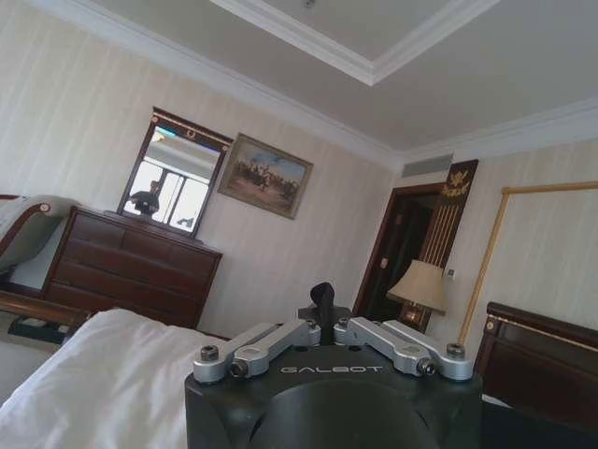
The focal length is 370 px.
How much distance lies between the white bedding at (94, 383) and the spot at pixel (104, 177), point to point in meters? Leave out the unit.

2.71

distance from camera to the spot at pixel (296, 276) in meters? Leave out the unit.

3.75

From where this photo was taken, how far away is the white bedding at (94, 383) in meters? Leave out the unit.

0.86

Is the spot at pixel (211, 299) more in the foreground than the spot at pixel (179, 372)?

no

Looking at this photo, is the spot at pixel (78, 228) or the spot at pixel (104, 177) farther from where the picture was taken?

spot at pixel (104, 177)

How far does the spot at pixel (548, 113) lie from the point of view of this shot in meters? Leave out the unit.

2.43

Does the spot at pixel (109, 176) fall at a range of less than 6 m from the camera?

yes

